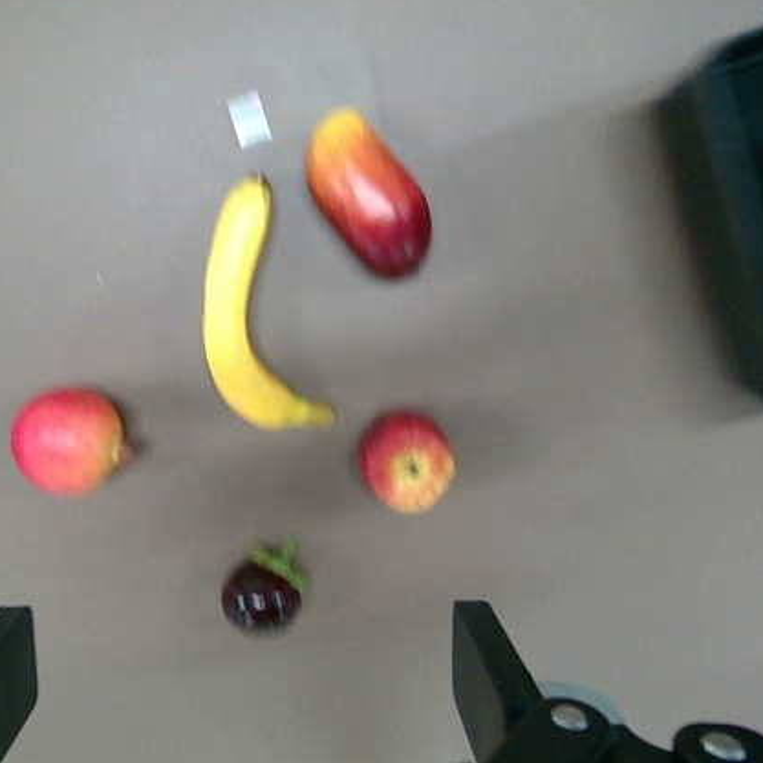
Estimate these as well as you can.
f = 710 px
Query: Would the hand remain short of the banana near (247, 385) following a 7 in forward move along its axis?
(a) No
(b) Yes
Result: (b)
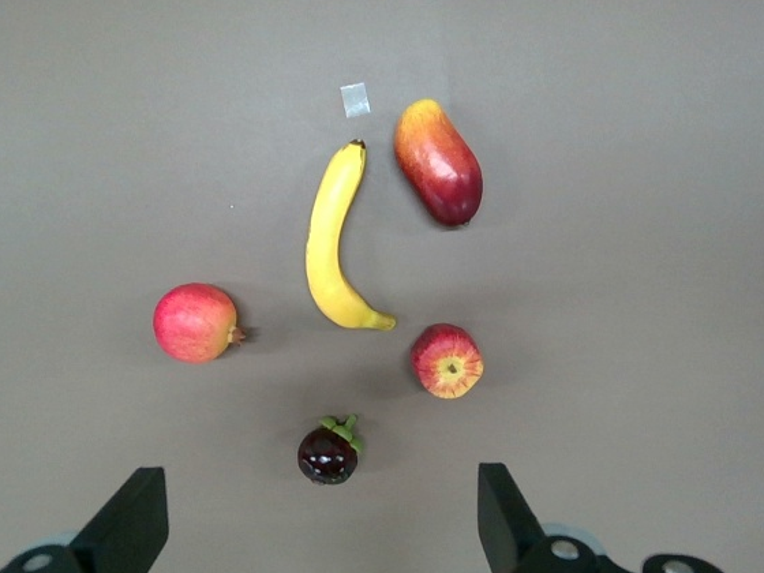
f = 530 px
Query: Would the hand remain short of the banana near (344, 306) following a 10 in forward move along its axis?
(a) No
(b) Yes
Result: (b)
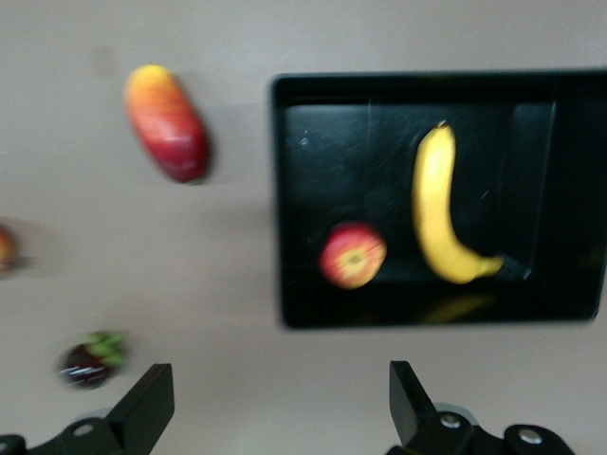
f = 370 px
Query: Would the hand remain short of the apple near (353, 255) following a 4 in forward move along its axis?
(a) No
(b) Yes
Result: (b)
